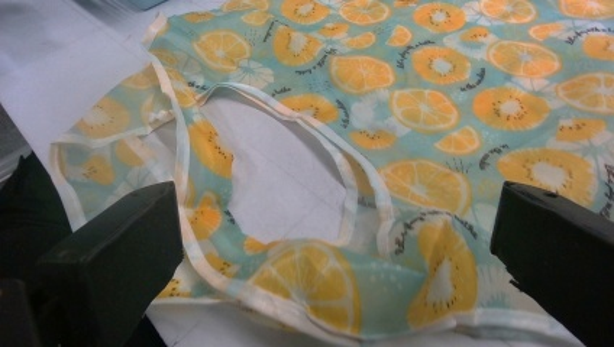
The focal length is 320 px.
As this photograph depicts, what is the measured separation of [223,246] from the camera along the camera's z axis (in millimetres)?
162

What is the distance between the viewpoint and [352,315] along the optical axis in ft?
0.347

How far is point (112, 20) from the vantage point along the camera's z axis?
327mm

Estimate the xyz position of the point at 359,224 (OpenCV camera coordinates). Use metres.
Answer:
(0.030, 0.028, 0.172)

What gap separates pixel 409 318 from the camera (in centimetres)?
10.7

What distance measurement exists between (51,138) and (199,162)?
0.147 m

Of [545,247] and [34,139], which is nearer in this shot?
[545,247]

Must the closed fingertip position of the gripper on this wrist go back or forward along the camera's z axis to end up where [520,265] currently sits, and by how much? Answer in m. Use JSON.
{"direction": "back", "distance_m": 0.032}

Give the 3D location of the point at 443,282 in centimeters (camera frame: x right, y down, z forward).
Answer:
(5.2, 4.1, 11.7)

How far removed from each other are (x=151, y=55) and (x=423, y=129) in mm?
207

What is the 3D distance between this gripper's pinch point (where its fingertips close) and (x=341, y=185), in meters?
0.083

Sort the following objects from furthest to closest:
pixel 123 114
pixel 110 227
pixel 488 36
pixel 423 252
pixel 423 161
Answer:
pixel 488 36 > pixel 123 114 > pixel 423 161 > pixel 423 252 > pixel 110 227

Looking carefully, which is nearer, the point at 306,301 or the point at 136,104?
the point at 306,301

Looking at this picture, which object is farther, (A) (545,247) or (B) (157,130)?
(B) (157,130)

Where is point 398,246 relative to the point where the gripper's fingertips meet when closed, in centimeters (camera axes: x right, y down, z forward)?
(2.7, 2.0, 0.9)

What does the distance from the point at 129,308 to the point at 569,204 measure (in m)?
0.104

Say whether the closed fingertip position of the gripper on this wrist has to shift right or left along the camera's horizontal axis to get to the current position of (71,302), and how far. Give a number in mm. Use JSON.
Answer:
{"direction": "left", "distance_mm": 50}

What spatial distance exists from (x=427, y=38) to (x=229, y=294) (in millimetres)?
260

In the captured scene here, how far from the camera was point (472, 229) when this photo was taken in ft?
0.452

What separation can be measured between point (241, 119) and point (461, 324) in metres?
0.182

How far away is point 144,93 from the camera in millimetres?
243

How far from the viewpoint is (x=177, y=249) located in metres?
0.086

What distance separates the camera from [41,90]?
267 millimetres

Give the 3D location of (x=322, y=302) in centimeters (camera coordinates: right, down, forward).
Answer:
(0.6, 4.5, 11.0)

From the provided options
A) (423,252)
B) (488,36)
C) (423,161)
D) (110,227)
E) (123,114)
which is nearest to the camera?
(110,227)

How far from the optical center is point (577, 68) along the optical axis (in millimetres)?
232

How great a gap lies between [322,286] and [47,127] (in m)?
0.254
